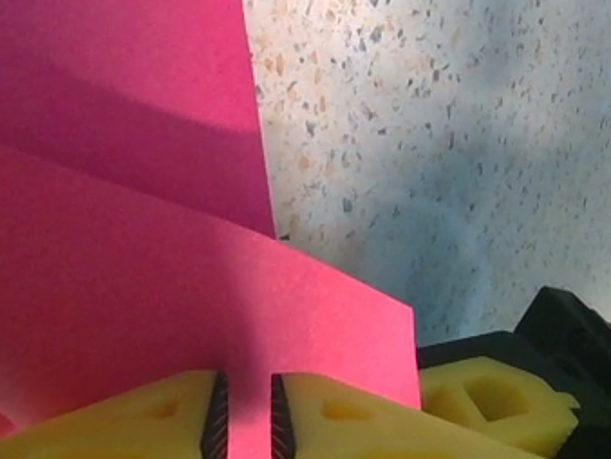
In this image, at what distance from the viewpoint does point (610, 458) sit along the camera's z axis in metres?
0.15

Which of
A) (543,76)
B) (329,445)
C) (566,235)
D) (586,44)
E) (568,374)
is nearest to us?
(329,445)

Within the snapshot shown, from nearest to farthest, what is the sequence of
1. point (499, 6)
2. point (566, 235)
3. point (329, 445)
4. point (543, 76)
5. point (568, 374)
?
point (329, 445), point (568, 374), point (499, 6), point (543, 76), point (566, 235)

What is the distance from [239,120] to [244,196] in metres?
0.01

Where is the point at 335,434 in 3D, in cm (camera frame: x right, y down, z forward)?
(0.3, 2.1, 7.5)

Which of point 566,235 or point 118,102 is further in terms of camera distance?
point 566,235

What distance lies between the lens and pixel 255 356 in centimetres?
9.9

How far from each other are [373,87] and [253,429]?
72 millimetres

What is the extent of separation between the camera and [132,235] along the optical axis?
0.272 ft

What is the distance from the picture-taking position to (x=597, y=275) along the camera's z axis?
334 mm

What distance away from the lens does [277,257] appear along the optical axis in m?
0.10

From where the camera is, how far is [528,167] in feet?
0.74

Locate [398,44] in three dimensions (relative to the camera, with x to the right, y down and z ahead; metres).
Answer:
(0.019, -0.039, 0.146)

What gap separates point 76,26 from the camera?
0.08 m

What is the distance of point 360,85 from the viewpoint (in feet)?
0.46

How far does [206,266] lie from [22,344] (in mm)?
24

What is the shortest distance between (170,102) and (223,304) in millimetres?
29

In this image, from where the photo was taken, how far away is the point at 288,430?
0.261ft

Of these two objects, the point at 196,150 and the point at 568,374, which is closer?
the point at 196,150

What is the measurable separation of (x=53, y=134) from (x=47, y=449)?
3.6 cm

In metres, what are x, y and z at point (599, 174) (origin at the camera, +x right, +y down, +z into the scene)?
(0.118, -0.023, 0.294)

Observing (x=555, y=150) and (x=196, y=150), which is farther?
(x=555, y=150)

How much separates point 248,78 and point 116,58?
0.082 ft
